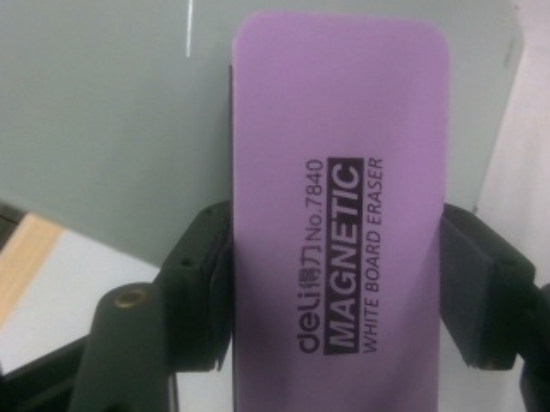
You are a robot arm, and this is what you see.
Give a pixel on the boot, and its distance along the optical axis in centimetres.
No boot in this image
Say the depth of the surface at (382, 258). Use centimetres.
7.9
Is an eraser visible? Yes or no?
Yes
